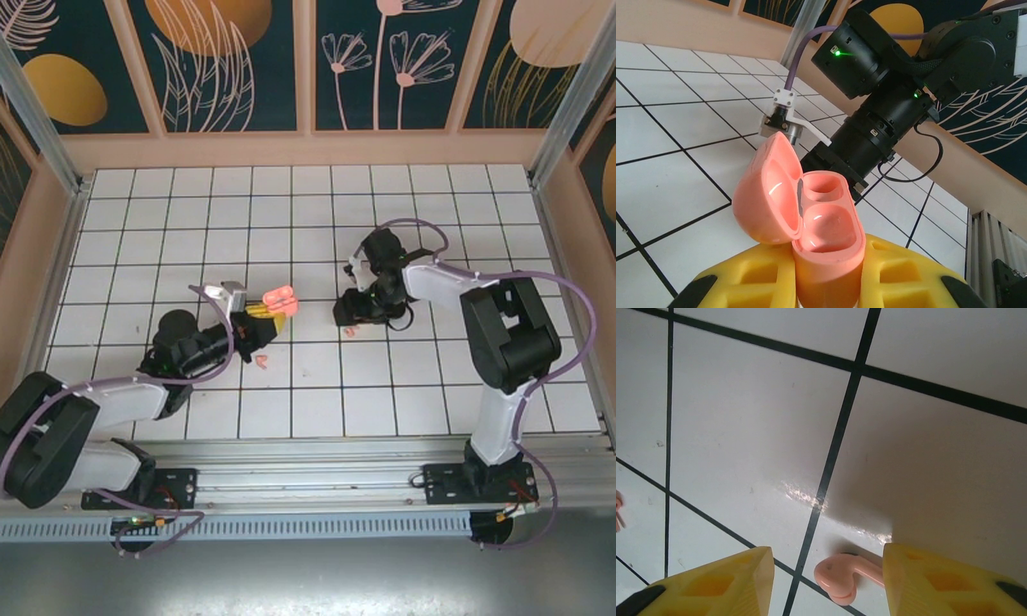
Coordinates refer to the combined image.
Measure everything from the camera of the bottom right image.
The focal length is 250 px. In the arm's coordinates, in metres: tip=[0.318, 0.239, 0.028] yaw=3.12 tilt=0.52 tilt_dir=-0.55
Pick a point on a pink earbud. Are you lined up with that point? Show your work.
Pink earbud: pixel (840, 577)
Going straight down, the gripper lands at: (844, 538)
Gap right in the image ≈ 0.002 m
Gap up in the image ≈ -0.012 m
Image right, in the arm's axes = (cos(yaw), sin(yaw)) = (cos(3.12), sin(3.12)) = (-1.000, 0.022)
Image up, in the arm's axes = (-sin(yaw), cos(yaw)) = (-0.022, -1.000)
Move = gap right * image right + gap up * image up = 0.002 * (-1.000, 0.022) + (-0.012) * (-0.022, -1.000) = (-0.002, 0.012) m
Goal = tip + move = (0.318, 0.239) + (-0.002, 0.012) = (0.316, 0.251) m
Length of the move = sqrt((-0.002)^2 + 0.012^2) = 0.012 m
Lined up (within 0.02 m)? 0.012 < 0.02, so yes
